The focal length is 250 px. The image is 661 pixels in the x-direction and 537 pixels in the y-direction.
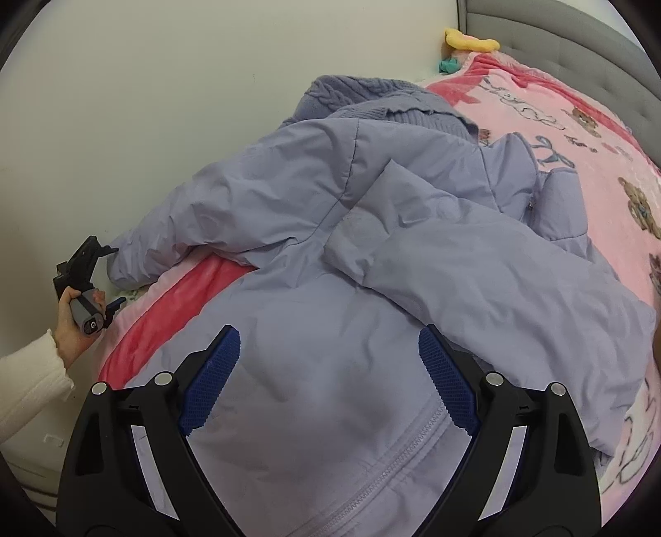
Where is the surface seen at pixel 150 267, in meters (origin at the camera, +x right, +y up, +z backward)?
(-0.293, -0.008, -0.344)

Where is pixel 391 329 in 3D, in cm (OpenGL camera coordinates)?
(5.4, -5.7, -20.7)

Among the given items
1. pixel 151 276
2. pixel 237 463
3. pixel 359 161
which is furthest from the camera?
pixel 151 276

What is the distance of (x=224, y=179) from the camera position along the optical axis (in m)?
0.276

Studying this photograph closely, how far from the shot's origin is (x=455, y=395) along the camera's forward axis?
7.3 centimetres

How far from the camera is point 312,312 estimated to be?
0.241 meters

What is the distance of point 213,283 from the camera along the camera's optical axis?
0.316 metres

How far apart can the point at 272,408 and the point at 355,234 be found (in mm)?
191

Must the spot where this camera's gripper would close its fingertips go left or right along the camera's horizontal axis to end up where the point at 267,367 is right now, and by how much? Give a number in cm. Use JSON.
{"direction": "left", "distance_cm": 5.7}

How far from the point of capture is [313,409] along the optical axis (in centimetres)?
18.4

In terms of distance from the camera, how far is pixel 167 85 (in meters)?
0.321

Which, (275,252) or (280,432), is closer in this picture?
(280,432)

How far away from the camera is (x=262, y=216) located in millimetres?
281

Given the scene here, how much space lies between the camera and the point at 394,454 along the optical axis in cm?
15.1

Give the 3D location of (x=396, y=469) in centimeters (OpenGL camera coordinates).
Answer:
(5.2, -16.0, -14.2)

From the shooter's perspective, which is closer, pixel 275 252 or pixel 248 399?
pixel 248 399

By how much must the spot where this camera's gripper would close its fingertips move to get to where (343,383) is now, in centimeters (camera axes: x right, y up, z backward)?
(1.1, -6.3, -6.3)

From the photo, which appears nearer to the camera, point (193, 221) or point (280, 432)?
point (280, 432)

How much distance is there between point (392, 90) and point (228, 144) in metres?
0.368

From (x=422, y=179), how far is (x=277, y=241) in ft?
0.585

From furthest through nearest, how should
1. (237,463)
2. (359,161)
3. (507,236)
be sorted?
1. (359,161)
2. (507,236)
3. (237,463)

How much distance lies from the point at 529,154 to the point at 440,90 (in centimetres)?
51.4

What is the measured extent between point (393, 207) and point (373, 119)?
0.107 metres

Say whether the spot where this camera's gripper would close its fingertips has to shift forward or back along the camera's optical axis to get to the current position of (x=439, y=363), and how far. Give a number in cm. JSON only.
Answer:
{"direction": "back", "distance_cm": 4.0}

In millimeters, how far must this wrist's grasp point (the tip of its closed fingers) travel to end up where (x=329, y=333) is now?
98

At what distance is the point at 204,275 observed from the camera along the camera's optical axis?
329 mm

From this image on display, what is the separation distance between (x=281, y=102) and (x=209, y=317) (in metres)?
0.536
